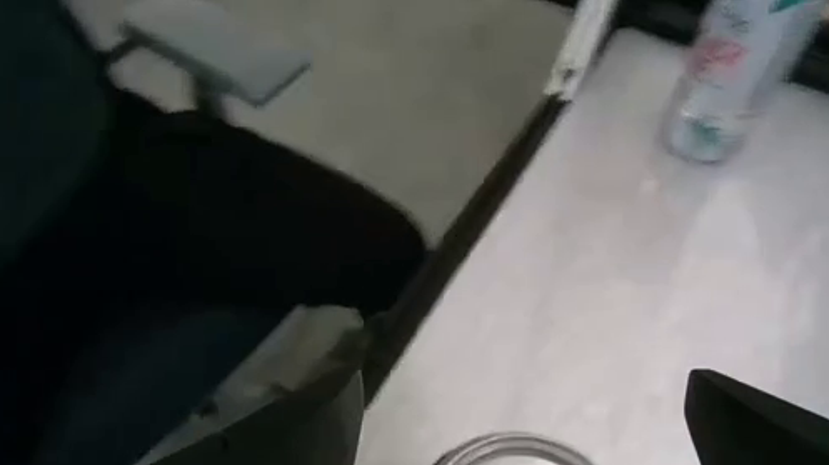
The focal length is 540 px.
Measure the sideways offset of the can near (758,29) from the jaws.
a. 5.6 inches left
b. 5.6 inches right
b.
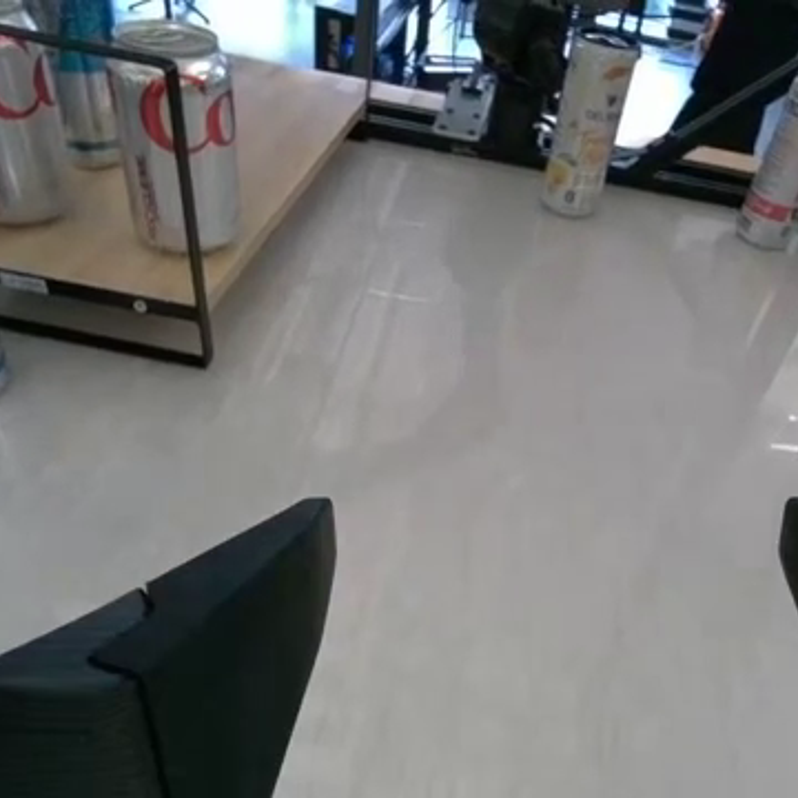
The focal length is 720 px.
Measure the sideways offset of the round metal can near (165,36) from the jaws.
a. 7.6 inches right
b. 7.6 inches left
b.
